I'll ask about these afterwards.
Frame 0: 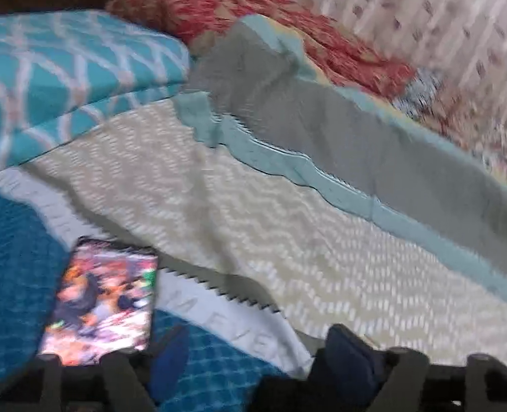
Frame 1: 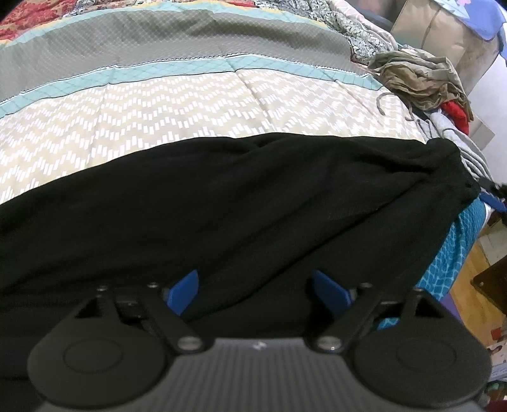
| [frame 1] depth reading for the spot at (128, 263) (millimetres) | 135 |
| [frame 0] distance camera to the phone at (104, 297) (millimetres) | 252 |
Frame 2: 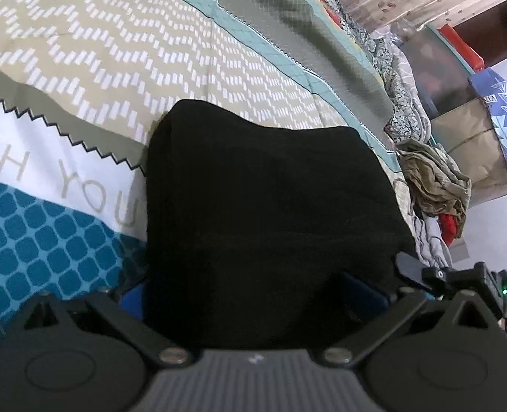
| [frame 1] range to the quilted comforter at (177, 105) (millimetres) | 275 |
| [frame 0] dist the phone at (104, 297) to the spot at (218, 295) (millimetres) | 93 |
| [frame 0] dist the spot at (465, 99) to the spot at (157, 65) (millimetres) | 948 |
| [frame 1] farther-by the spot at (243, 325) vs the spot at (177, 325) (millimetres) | 59 |
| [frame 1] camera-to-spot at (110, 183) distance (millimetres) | 155 |
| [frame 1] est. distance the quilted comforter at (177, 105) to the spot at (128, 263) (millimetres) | 228 |
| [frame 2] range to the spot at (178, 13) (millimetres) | 263 |
